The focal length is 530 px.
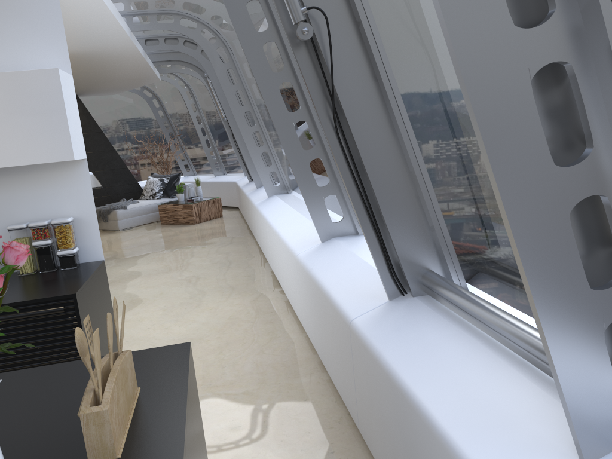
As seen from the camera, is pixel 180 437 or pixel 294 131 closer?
pixel 180 437

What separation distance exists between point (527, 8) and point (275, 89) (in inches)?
111

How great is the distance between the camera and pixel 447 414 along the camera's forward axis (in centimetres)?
163

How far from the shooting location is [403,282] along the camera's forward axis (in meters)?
2.56

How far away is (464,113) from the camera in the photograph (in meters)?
1.75

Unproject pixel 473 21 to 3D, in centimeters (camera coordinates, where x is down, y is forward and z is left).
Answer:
(-40, 103, -33)

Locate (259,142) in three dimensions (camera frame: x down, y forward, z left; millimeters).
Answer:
(-1420, 8656, 766)

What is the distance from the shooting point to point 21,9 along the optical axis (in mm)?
3175

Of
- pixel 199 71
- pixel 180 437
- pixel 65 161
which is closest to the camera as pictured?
pixel 180 437

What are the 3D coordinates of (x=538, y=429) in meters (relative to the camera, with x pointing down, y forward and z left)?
(0.54, 1.42, -0.62)

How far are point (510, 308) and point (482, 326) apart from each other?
0.15 meters

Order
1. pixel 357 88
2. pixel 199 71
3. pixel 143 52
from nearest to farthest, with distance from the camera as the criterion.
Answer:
pixel 357 88
pixel 143 52
pixel 199 71

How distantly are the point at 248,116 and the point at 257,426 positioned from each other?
6405 mm

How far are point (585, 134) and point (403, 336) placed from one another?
125cm

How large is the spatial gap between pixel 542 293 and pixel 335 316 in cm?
177

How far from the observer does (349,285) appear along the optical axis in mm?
2979

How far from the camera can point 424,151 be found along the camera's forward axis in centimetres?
221

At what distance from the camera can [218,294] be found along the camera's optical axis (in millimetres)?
5447

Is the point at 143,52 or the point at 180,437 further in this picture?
the point at 143,52

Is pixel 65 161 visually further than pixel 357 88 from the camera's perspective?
Yes

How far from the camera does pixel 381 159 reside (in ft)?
7.73

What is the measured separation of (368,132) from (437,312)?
0.83m

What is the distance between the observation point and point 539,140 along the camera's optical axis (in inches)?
43.2
